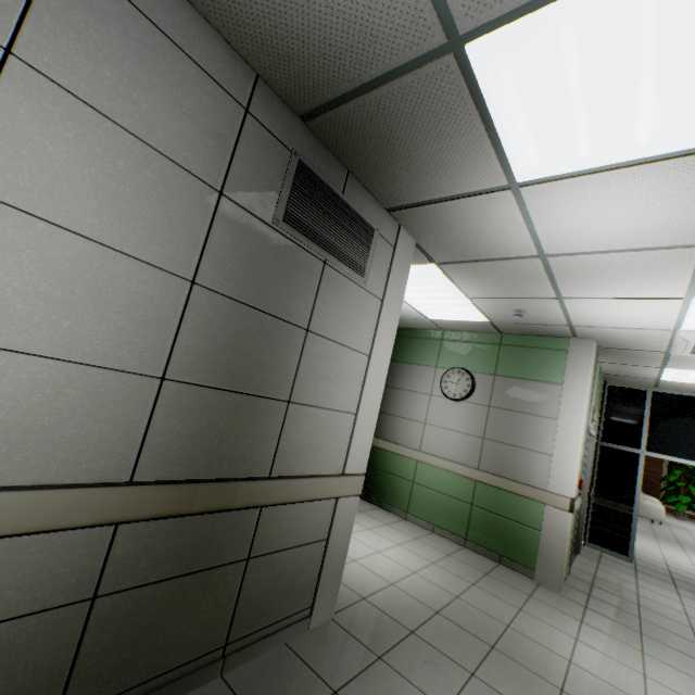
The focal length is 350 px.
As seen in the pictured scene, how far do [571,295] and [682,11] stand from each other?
2.76 metres

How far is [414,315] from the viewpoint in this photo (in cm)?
574

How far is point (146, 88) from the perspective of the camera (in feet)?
4.87

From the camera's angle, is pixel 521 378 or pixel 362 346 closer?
pixel 362 346

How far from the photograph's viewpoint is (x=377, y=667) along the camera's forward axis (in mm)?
2383

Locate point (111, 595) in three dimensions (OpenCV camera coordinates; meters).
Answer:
(-1.06, 1.12, 1.56)

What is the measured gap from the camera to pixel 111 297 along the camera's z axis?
4.78ft

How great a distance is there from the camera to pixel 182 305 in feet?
5.54

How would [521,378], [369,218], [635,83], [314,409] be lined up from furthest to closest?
1. [521,378]
2. [369,218]
3. [314,409]
4. [635,83]

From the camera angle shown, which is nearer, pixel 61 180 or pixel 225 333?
pixel 61 180

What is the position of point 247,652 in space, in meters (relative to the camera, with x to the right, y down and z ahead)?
(-0.62, 1.90, 2.16)

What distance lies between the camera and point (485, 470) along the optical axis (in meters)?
5.23

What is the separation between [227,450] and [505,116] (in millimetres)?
2291

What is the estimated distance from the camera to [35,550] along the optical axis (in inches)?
52.9

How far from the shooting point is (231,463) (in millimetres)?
1978

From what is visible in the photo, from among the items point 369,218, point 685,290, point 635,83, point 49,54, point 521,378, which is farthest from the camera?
point 521,378

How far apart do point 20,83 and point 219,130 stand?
756 mm

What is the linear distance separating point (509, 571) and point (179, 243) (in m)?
5.44

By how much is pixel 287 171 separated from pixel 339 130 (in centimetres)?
41

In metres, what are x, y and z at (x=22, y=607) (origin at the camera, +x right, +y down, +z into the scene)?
(-1.24, 0.99, 1.33)

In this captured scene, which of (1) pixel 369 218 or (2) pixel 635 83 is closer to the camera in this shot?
(2) pixel 635 83

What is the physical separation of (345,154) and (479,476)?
15.6ft

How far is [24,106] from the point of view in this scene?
121 centimetres
